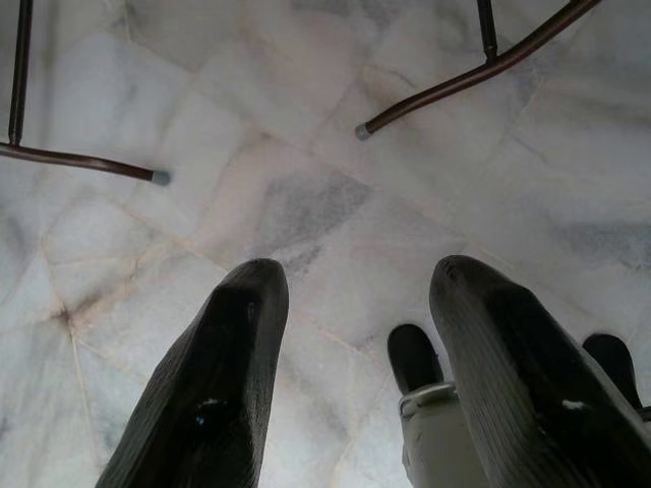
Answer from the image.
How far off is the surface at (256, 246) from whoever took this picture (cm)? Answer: About 73.3 cm from the camera.
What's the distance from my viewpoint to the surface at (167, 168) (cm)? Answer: Close to 79.1 cm.
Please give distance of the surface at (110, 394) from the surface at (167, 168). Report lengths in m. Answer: I'd say 0.424 m.
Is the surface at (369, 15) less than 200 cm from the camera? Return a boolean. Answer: True
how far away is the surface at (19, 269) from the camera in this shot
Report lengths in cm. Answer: Its depth is about 79.6 cm.
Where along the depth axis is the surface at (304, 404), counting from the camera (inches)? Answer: Its depth is about 26.4 in.
